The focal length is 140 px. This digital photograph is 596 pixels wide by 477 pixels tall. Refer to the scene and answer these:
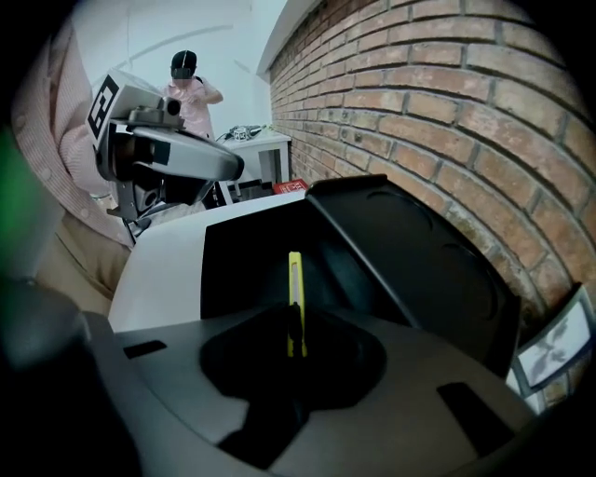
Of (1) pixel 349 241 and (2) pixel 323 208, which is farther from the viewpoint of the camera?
(2) pixel 323 208

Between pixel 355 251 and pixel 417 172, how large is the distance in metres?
0.279

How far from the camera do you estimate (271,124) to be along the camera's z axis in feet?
4.412

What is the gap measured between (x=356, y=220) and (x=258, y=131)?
3.788 feet

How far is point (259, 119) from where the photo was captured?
1283 mm

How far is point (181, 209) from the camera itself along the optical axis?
1720mm

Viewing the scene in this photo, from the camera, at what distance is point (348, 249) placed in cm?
11.3

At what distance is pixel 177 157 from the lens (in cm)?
8.1

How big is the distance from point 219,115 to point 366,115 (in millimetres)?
1693

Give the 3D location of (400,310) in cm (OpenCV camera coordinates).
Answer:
(6.6, 4.8, 7.3)

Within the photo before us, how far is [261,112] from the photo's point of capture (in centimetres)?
122.9

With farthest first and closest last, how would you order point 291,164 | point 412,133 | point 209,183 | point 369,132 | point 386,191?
point 291,164
point 369,132
point 412,133
point 386,191
point 209,183

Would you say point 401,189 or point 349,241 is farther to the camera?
point 401,189

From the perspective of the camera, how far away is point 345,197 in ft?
0.507

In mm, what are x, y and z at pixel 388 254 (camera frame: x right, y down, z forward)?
(71, 15, 100)

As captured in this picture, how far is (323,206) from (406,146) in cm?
28.0

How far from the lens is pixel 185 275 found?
181 mm
